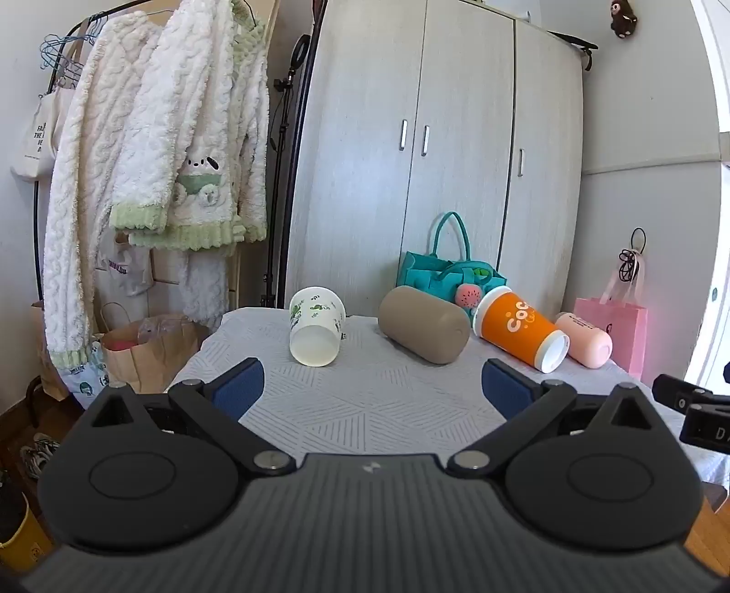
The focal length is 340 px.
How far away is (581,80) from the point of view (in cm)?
102.7

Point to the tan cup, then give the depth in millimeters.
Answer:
(424, 331), 393 millimeters

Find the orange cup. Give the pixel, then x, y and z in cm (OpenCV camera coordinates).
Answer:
(520, 329), at (20.7, 6.4, 42.9)

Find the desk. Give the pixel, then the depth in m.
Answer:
(365, 411), 0.287 m

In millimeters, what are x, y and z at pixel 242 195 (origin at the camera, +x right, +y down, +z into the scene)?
(-357, -244, 892)

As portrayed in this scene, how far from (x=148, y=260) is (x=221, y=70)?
0.748 metres

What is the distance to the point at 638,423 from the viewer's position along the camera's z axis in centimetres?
6.4

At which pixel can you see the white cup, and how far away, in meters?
[316, 326], 0.346 meters

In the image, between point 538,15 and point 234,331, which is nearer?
point 234,331

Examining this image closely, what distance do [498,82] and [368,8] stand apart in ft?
1.709

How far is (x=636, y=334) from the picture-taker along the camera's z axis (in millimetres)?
730

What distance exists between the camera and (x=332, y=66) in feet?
2.963

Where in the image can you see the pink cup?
[584, 340]

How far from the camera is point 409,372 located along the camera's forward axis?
0.375 meters

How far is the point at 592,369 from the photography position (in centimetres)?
42.6

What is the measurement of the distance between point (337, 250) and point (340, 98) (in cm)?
47.5

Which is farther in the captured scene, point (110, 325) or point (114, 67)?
point (110, 325)

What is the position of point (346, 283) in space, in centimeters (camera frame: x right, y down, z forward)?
(-7.2, 0.5, 105.8)

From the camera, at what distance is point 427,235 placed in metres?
1.065

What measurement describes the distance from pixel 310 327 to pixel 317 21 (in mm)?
1021

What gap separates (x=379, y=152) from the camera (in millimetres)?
989

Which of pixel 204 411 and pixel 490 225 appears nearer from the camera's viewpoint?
pixel 204 411
